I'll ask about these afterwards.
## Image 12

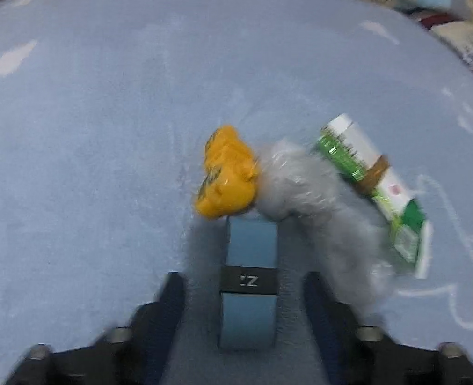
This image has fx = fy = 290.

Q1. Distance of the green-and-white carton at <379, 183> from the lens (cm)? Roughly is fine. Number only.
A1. 15

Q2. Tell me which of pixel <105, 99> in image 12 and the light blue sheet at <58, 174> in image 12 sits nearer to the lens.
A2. light blue sheet at <58, 174> in image 12

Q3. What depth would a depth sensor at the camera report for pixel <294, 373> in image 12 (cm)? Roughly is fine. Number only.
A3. 11

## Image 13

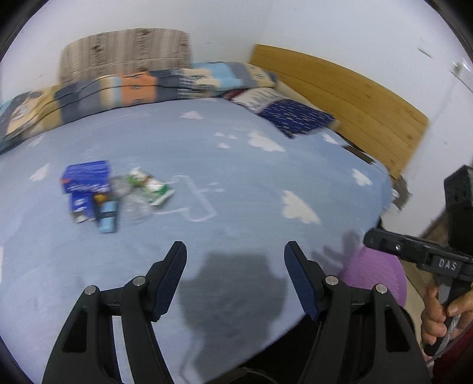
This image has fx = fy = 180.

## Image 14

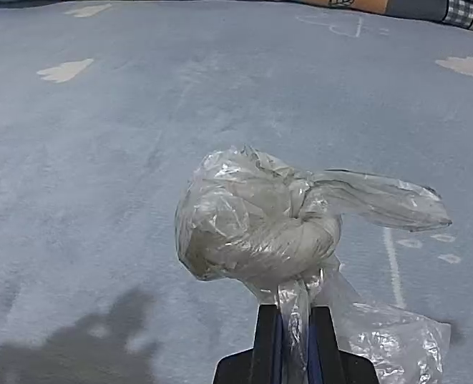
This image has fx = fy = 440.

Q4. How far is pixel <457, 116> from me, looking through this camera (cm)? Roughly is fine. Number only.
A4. 46

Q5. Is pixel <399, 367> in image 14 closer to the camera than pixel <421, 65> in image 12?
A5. Yes

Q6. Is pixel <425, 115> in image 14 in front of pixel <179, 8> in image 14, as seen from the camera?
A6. Yes

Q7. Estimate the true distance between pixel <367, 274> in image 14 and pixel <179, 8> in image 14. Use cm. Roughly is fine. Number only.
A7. 67

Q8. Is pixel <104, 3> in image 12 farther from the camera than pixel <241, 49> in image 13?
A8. No

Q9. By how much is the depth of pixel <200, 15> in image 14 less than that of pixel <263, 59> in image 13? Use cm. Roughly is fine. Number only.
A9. 34

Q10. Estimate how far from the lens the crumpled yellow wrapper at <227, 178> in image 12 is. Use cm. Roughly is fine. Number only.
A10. 13

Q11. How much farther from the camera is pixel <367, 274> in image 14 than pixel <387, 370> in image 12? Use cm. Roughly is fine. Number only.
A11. 22

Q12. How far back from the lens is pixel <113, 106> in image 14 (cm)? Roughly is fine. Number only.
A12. 46

